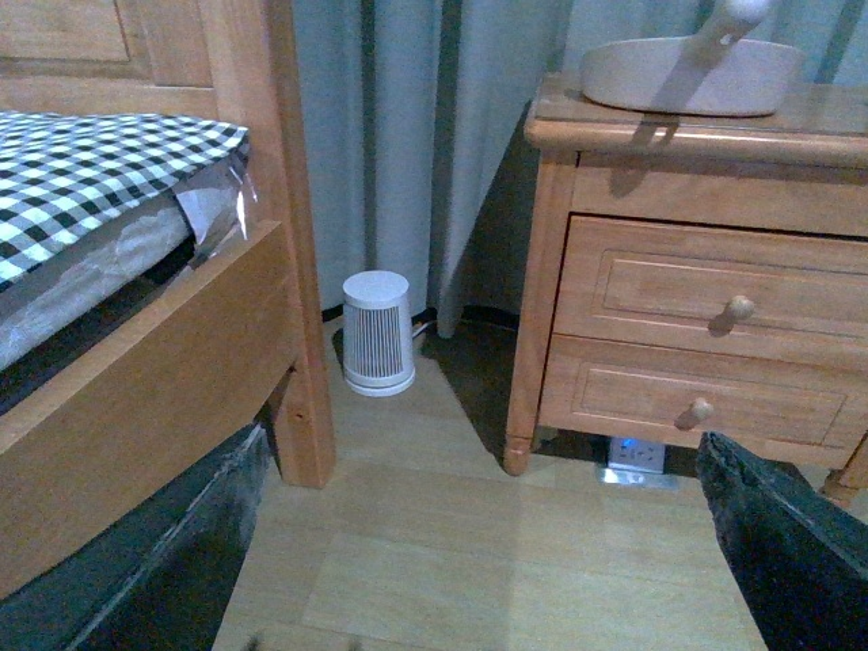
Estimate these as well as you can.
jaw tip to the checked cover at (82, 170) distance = 0.36 m.
